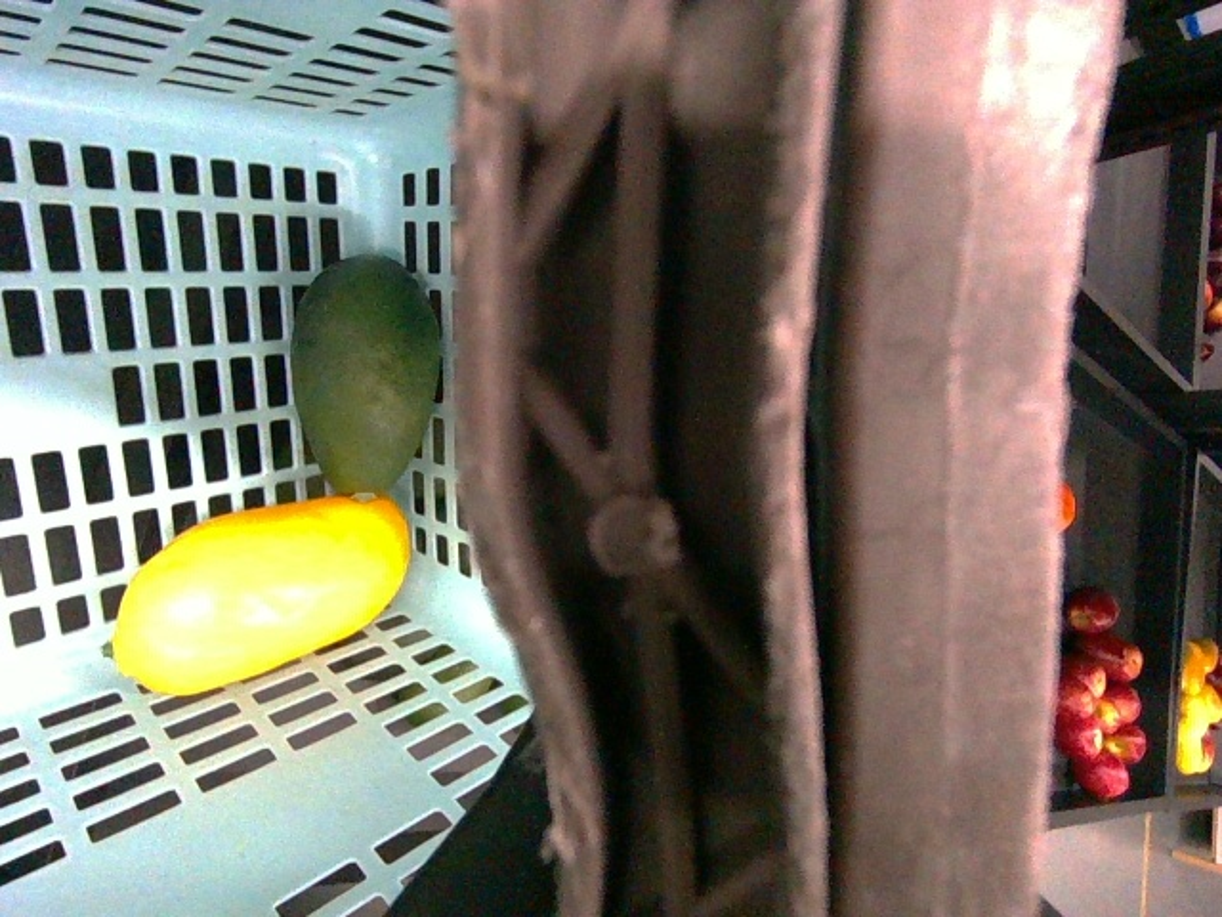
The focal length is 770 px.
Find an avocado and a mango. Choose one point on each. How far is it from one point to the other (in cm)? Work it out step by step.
Avocado: pixel (367, 369), depth ≈ 26.5 cm
Mango: pixel (256, 591), depth ≈ 26.4 cm
Offset across the image ≈ 8.6 cm
Depth offset = 26.5 - 26.4 = 0.1 cm
Total distance = √(offset across the image² + depth offset²) = √(8.6² + 0.1²) = 8.6 cm
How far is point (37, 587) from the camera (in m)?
0.26
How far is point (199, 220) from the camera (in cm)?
27.0
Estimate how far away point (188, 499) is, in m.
0.28
